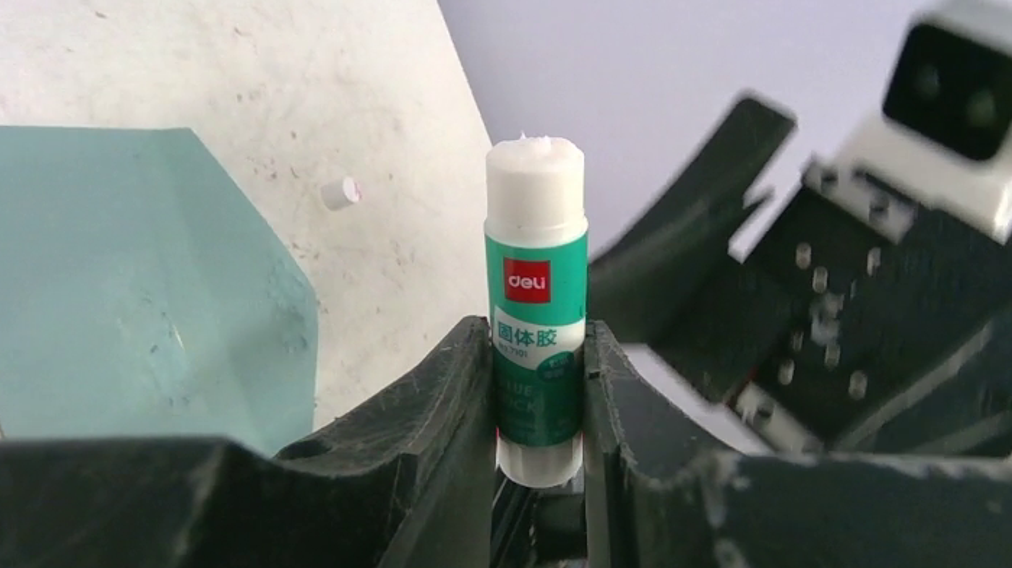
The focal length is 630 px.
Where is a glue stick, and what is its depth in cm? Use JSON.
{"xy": [534, 166], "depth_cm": 10.6}
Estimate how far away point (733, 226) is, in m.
0.217
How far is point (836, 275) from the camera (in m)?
0.210
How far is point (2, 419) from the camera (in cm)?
24.7
